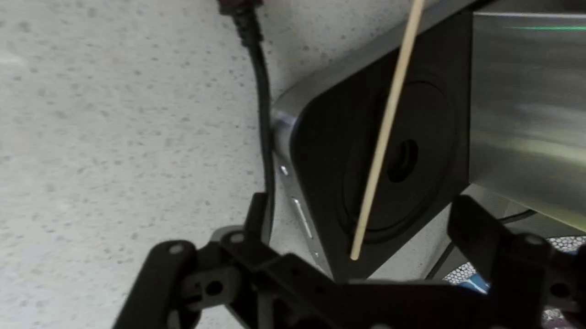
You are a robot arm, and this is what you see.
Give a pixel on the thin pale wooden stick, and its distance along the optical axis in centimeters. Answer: (385, 132), 21.8 cm
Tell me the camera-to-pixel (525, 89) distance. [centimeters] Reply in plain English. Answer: Pixel (525, 89) has a depth from the camera of 23.8 cm.
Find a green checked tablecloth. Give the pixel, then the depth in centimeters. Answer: I'd need a view that shows the green checked tablecloth, and this one doesn't.
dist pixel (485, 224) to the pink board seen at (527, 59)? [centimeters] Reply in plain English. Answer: I don't see the pink board anywhere in the frame.
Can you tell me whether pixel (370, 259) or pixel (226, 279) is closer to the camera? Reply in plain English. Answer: The nearer to the camera, of pixel (370, 259) and pixel (226, 279), is pixel (226, 279).
